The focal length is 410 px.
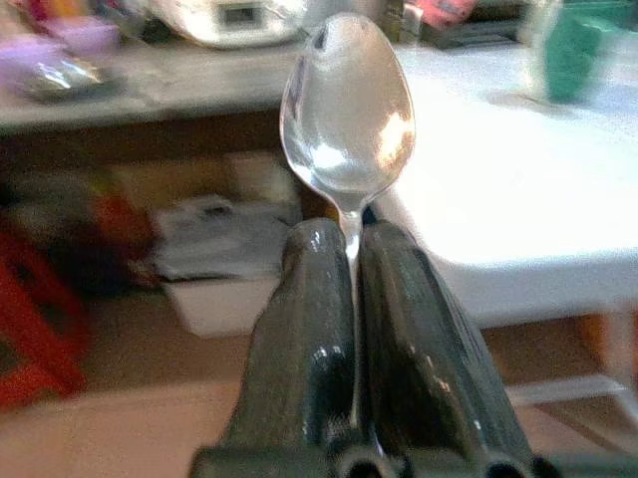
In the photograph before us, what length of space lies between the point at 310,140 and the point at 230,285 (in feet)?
3.115

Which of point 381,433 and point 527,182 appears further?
point 527,182

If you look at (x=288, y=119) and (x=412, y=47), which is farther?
(x=412, y=47)

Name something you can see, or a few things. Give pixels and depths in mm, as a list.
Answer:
- metal spoon (346, 111): 116 mm

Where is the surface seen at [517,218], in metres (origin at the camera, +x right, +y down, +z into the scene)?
(0.123, -0.009, 0.249)

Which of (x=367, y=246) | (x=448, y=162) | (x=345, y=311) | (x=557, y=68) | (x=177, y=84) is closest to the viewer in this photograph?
(x=345, y=311)

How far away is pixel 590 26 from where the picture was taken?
0.378m

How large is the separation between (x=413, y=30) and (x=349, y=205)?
86.4 centimetres

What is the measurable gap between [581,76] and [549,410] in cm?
79.0

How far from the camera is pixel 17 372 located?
91.3cm

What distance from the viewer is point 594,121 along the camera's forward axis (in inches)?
15.57

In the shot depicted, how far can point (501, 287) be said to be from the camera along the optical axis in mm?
221

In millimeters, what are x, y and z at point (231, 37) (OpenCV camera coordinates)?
(-184, -419, 866)

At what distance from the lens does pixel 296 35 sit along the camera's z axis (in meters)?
0.918

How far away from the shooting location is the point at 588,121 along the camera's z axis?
0.396 m

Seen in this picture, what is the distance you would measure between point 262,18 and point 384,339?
94.4 centimetres

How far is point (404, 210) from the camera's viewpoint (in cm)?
27.2

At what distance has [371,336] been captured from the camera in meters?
0.070
